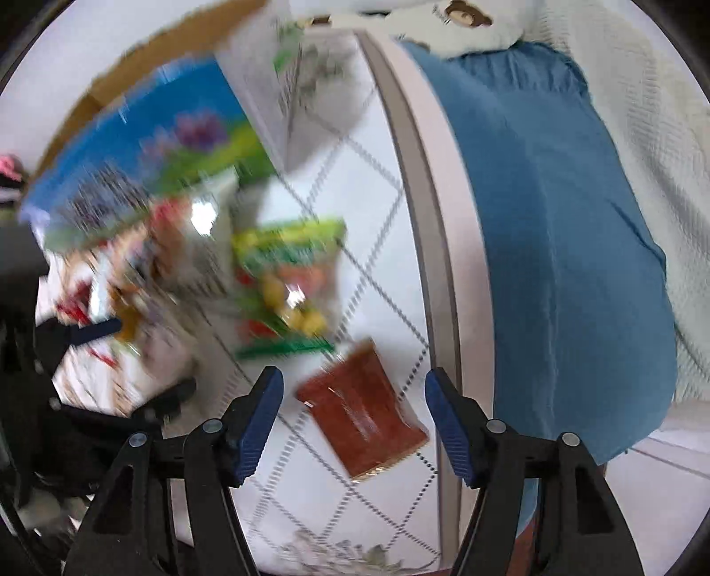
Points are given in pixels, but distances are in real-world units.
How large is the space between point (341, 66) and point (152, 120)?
0.195 meters

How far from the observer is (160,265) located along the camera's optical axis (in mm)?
170

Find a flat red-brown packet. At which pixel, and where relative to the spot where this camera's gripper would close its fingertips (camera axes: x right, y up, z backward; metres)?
(362,409), offset (0.004, -0.040, -0.057)

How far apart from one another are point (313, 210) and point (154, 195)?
15.1 centimetres

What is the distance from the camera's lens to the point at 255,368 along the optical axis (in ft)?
0.590

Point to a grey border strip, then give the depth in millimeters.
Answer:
[425, 186], 169 millimeters

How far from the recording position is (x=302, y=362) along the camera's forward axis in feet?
0.603

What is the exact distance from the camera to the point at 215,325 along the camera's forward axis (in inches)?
7.33

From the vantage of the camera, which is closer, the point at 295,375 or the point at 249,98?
the point at 249,98

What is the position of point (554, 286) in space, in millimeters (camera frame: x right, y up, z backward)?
(152, 11, -171)

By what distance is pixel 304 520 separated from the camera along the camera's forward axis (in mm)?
200

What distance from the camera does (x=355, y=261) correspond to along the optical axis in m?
0.173

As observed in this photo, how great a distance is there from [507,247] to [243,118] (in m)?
0.198

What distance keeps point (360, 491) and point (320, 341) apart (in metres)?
0.142

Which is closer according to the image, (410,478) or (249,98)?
(249,98)

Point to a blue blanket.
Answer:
[554, 221]

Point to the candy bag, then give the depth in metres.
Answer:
(289,283), 0.178 metres

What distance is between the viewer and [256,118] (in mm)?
129

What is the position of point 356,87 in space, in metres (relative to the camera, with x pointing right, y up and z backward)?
(0.001, 0.190, -0.190)

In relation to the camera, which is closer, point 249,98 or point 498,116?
point 249,98

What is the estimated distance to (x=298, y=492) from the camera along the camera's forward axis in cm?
20.0
